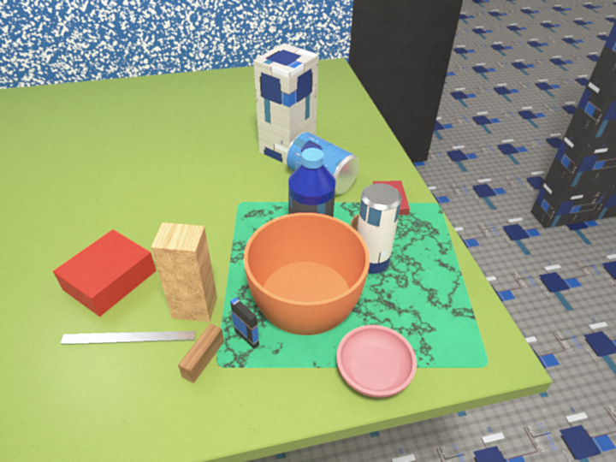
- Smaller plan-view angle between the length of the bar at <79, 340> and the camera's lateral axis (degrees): 3
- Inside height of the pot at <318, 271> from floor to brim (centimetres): 8.2
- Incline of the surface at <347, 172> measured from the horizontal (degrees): 90
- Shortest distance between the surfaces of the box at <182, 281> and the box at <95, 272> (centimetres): 6.0
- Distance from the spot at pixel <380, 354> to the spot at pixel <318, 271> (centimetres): 15.9
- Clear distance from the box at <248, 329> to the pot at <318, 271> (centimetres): 2.0
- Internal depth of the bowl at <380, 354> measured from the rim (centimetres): 2.0
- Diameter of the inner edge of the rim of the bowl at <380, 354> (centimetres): 8.7
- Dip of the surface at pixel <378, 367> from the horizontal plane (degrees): 0
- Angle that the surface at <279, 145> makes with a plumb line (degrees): 0
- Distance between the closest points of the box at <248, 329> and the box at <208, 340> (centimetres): 2.0
